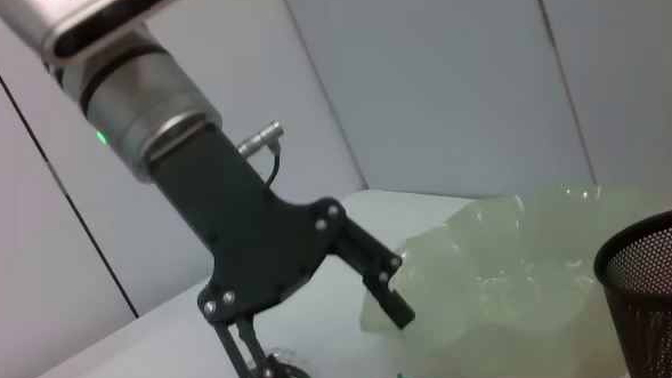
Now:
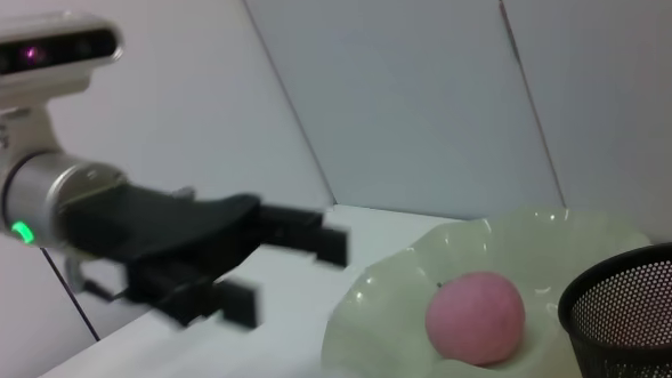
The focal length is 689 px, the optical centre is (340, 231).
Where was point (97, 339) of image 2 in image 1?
[136, 316]
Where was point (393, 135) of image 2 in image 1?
[424, 118]
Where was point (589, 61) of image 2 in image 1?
[622, 40]
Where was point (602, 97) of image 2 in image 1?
[635, 76]
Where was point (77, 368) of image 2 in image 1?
[118, 341]
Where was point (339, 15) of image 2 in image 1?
[373, 0]
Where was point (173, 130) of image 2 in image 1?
hidden
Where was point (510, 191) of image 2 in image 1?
[541, 171]
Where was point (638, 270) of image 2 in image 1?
[671, 231]
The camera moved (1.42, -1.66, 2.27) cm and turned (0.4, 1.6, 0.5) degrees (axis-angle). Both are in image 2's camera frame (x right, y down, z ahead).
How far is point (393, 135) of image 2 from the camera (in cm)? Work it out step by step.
Same point in image 1: (424, 118)
Lens distortion: small
Without the rotation = (424, 118) rotated by (-0.4, -1.6, -0.5) degrees = (403, 123)
Disparity in y = 123 − 135 = -12 px
Pixels from centre = 123 − 231 = -108 px
Depth = (focal length × move down − pixels from centre × move ahead) / disparity = (689 × (-1.66) − (-108) × 2.27) / (-12) = (-1143.74 − (-245.16)) / (-12) = -898.58 / (-12) = 74.9 cm
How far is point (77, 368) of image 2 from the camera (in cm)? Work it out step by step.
Same point in image 1: (118, 341)
Lens distortion: small
Without the rotation = (118, 341) rotated by (-0.4, -1.6, -0.5) degrees = (97, 349)
Disparity in x = 97 − 77 = 20 px
Pixels from centre = 97 − 340 = -243 px
Depth = (focal length × move right − pixels from centre × move ahead) / disparity = (689 × 1.42 − (-243) × 2.27) / 20 = (978.38 − (-551.61)) / 20 = 1529.99 / 20 = 76.5 cm
